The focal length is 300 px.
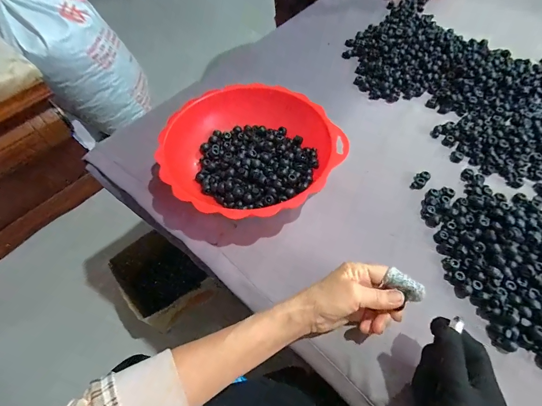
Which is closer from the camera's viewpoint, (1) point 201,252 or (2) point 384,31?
(1) point 201,252

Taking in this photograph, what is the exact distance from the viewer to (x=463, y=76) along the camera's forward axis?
57.3 cm

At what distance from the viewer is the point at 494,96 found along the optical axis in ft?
1.836

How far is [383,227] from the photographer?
0.425 m

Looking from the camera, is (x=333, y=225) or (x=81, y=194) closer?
(x=333, y=225)

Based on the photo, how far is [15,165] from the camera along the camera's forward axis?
3.055 ft

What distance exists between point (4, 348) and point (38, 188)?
0.509 meters

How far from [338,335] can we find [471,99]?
1.610ft

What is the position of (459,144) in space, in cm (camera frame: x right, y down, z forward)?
(31.2, -9.7, 50.4)

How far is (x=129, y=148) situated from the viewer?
543mm

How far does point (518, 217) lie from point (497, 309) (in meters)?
0.133

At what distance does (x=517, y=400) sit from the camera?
1.044 feet

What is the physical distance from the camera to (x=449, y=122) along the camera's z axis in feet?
1.752

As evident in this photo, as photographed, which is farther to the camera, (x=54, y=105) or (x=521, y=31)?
(x=54, y=105)

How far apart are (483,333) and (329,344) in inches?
7.08

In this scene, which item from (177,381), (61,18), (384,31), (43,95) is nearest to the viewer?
(177,381)

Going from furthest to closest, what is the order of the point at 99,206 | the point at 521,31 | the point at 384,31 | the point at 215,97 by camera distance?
the point at 99,206 > the point at 521,31 > the point at 384,31 > the point at 215,97

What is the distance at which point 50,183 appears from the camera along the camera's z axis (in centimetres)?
107.2

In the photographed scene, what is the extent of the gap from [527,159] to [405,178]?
0.661ft

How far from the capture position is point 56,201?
3.718ft

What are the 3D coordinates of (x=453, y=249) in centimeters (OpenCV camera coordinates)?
(23.8, 6.1, 39.7)

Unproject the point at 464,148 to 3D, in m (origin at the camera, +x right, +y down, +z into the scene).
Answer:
(0.317, -0.090, 0.499)

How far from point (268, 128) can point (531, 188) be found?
16.26 inches
